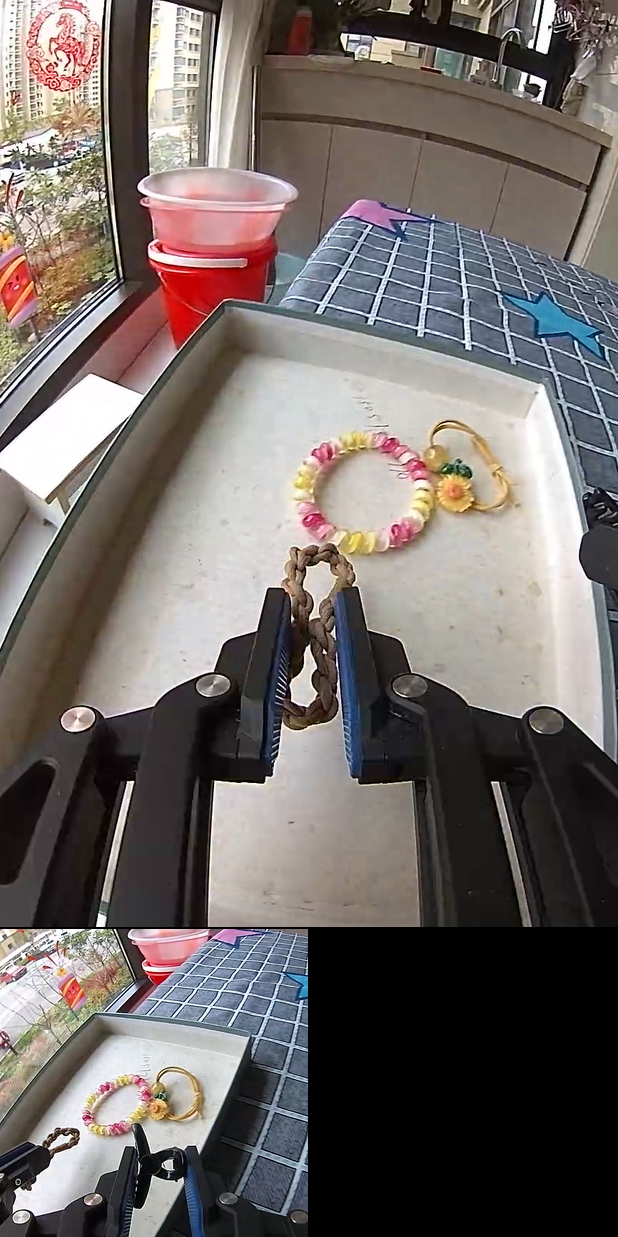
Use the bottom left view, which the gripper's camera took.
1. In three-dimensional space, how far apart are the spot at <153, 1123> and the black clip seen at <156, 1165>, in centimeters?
9.9 centimeters
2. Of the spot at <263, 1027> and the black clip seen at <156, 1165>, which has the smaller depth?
The closer one is the black clip seen at <156, 1165>.
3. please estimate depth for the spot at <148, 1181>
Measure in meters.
The spot at <148, 1181> sits about 0.114 meters away.
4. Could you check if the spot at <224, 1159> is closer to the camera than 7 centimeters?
Nope.
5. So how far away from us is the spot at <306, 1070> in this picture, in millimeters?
Looks like 201 millimeters.
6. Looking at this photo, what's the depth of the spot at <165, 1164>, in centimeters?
Maybe 11.2 centimeters.
